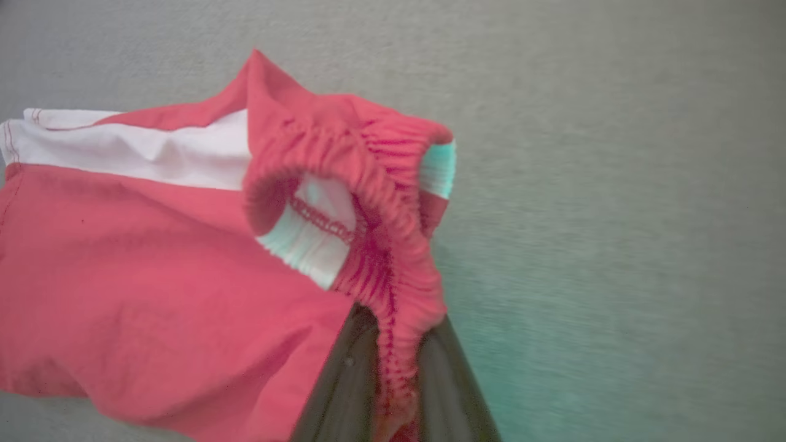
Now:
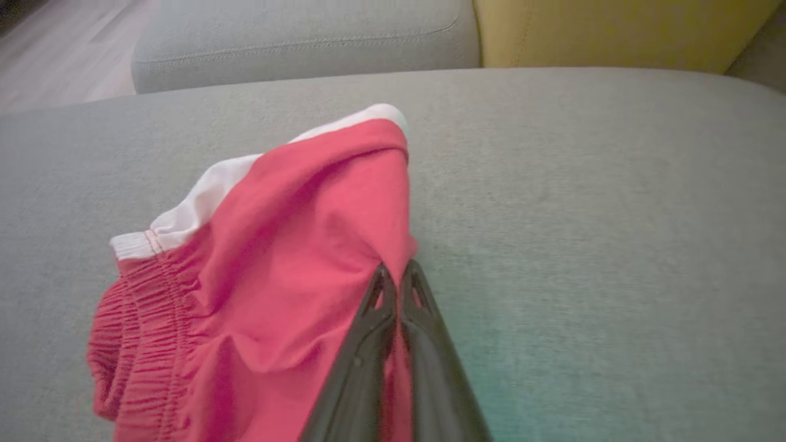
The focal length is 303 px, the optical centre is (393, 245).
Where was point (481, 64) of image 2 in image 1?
out of view
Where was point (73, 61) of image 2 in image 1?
out of view
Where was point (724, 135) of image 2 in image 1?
out of view
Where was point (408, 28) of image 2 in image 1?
out of view
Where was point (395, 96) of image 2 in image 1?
out of view
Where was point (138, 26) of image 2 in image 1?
out of view
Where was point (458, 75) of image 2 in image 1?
out of view
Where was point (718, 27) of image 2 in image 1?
out of view
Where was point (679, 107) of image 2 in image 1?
out of view
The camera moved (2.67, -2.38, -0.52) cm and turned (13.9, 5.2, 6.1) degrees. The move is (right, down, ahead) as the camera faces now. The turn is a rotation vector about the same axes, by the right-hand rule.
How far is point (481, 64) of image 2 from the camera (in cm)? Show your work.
Match in image 1: out of view, so can't triangulate
Estimated depth ≈ 45.0 cm
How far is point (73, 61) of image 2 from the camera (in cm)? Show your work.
Match in image 1: out of view, so can't triangulate
Estimated depth ≈ 121.0 cm
